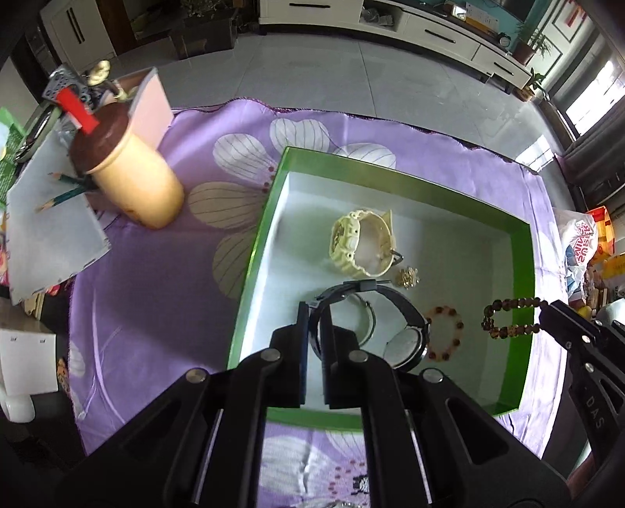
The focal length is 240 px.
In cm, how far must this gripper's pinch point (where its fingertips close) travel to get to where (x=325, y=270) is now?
10.0

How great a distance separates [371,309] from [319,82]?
1.061m

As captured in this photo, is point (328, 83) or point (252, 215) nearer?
point (252, 215)

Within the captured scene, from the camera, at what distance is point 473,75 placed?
1140 mm

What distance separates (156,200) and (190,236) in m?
0.053

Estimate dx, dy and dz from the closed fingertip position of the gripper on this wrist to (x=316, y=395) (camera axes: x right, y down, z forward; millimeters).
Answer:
(3, 88, 43)

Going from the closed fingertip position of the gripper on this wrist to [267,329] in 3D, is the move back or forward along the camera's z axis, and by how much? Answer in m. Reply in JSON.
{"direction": "forward", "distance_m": 0.078}

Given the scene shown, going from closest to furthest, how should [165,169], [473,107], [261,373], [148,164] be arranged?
[261,373]
[148,164]
[165,169]
[473,107]

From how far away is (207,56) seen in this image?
95.7 centimetres

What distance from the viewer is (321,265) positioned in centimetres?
23.0

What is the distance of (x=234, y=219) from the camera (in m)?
0.238

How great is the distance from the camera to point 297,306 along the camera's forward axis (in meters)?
0.218

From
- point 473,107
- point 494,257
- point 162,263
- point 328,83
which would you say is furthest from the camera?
point 473,107

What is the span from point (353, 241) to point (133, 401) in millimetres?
292

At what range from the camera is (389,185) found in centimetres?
20.4

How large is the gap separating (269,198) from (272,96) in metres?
0.925

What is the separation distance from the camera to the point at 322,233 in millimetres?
239

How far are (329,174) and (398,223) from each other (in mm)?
95

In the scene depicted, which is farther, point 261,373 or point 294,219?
point 294,219

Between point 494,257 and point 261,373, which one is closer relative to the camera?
point 261,373

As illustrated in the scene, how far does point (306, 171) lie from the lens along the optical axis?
21.1cm

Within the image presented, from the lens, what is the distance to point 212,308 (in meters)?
0.211

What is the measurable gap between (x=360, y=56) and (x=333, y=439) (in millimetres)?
1540

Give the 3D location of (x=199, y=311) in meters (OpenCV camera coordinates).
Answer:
(-0.109, 0.061, 0.209)

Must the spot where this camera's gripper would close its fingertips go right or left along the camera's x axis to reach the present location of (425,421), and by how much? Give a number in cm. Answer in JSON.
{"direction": "right", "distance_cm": 3.4}

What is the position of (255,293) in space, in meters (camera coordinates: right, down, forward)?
(-0.052, 0.041, 0.211)

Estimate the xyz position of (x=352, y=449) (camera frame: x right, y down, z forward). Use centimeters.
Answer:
(4.1, 20.6, 17.9)
